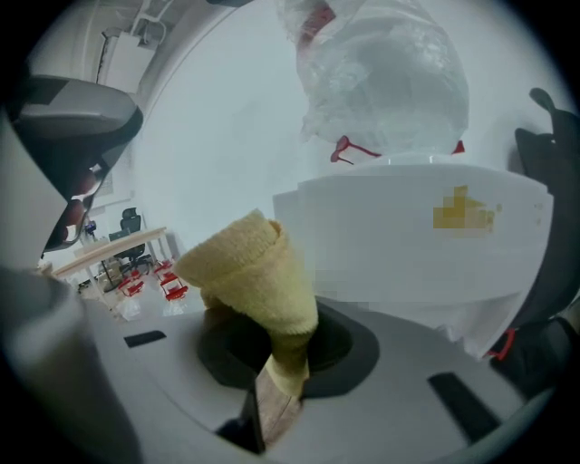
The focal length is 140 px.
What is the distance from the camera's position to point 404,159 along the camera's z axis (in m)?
0.23

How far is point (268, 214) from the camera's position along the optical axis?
18.01 inches

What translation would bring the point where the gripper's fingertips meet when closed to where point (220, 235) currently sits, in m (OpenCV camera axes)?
(-0.026, -0.051, -0.047)

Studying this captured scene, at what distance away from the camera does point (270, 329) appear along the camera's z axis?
70mm

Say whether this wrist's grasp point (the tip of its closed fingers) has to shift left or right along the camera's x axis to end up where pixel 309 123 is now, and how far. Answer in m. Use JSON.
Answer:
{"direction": "right", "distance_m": 0.054}

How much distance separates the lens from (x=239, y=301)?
0.205 ft

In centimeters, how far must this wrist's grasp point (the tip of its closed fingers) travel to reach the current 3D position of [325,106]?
38.8

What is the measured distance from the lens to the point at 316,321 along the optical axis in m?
0.08

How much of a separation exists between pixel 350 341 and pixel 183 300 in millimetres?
747

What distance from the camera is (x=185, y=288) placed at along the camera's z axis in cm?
53.3

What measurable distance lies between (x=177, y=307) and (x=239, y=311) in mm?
713

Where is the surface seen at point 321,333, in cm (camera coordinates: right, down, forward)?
(1.9, 6.5, 7.3)

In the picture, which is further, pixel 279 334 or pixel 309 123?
pixel 309 123

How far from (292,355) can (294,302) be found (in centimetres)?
5.1

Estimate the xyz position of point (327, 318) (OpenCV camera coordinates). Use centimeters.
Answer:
(2.1, 5.2, 7.1)

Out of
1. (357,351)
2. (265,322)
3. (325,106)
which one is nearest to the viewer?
(357,351)

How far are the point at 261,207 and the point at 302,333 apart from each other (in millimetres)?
433

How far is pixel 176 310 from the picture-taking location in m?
0.46

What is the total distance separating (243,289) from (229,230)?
0.03 metres

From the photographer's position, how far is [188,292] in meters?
0.54

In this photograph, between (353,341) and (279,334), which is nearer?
(353,341)

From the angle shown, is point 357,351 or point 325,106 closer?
point 357,351

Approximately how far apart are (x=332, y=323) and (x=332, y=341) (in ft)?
0.04

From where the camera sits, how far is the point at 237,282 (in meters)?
0.06

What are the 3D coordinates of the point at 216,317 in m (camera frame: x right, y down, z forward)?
(-0.045, 0.052, 0.067)

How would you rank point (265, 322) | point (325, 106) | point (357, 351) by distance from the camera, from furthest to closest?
point (325, 106) → point (265, 322) → point (357, 351)

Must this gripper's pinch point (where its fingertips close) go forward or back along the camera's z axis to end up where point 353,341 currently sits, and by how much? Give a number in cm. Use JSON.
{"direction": "back", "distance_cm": 5.7}
